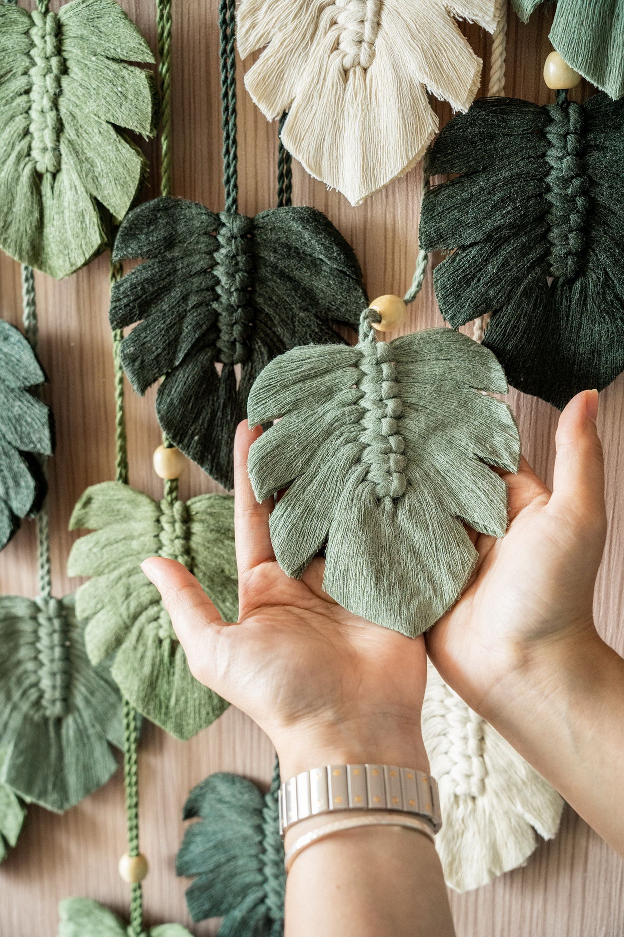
Would you mind estimating how wide the macrame knot near (381, 414) is (inches)?
0.6 in.
Along its longest axis, how long is the macrame knot near (381, 414) (inches)?
2.8 in.
Longest visible extent of the wristwatch (inches)?
2.1 in.
Which of these two is further from the camera: the cream cotton tassel near (482, 793), the macrame knot near (381, 414)?
The cream cotton tassel.
Next, the distance between the wristwatch near (359, 793) and the macrame knot near (381, 414). Report lengths in inches.
5.3 in.
